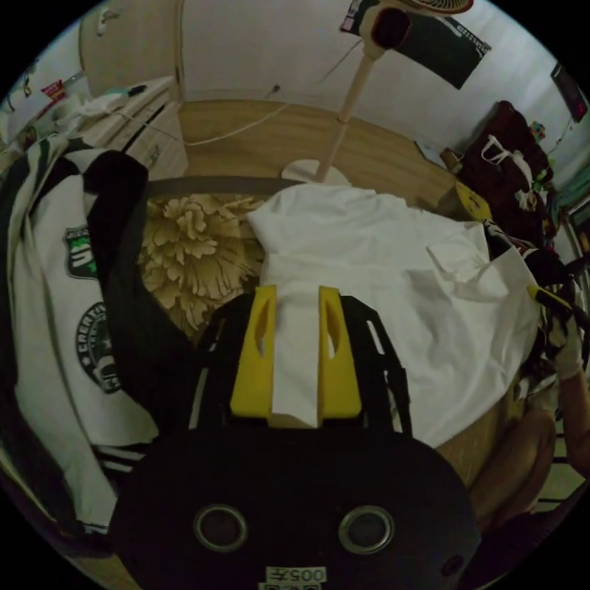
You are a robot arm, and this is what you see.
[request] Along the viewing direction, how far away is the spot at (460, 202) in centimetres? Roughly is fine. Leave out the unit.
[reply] 80
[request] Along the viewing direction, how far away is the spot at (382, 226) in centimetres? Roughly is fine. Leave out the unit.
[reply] 32
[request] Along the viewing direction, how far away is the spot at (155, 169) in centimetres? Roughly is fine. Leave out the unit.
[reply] 54
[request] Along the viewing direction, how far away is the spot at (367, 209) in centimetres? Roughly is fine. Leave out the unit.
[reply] 32
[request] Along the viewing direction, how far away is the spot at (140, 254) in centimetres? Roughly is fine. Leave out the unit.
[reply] 24
